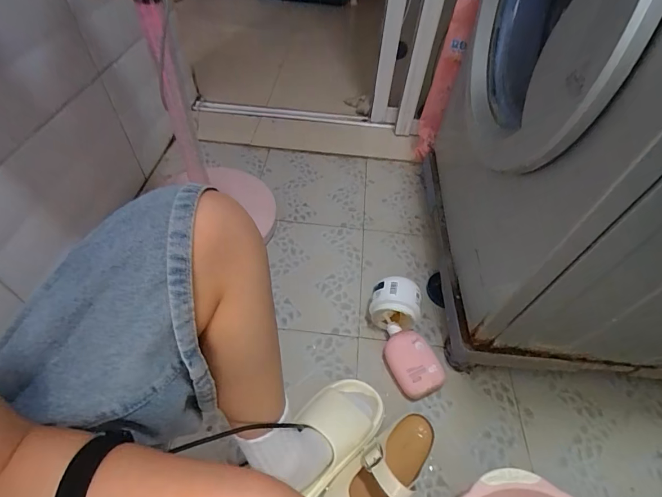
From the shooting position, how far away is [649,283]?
18.11 inches

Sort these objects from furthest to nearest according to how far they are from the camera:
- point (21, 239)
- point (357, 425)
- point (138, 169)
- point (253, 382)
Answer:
point (138, 169), point (21, 239), point (357, 425), point (253, 382)

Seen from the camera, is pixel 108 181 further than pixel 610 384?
Yes

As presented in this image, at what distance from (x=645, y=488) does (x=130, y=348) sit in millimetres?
834

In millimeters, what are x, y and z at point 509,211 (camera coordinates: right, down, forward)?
(273, -57, 553)

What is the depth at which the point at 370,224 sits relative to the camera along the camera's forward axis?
94.8 centimetres

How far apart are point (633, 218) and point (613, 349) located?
0.348 metres

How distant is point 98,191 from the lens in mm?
1045

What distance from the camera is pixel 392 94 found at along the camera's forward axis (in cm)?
119.4

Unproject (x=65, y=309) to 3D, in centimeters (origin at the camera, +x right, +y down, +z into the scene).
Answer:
(-20.6, 4.7, 27.9)

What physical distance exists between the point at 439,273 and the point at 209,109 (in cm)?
97.1

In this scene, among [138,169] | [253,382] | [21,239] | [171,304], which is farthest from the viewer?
[138,169]

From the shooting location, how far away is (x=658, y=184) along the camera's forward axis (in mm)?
338

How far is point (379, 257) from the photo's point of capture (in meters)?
0.883

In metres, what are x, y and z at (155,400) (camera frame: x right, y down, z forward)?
(-0.153, 0.133, 0.315)

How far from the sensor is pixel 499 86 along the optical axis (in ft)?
2.084

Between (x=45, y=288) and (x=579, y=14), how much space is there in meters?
0.557

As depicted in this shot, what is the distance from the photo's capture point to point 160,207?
0.297 meters

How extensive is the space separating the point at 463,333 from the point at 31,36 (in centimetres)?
103.7

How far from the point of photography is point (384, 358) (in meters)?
0.717

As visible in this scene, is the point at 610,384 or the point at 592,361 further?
the point at 610,384

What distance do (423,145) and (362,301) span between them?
1.770 feet
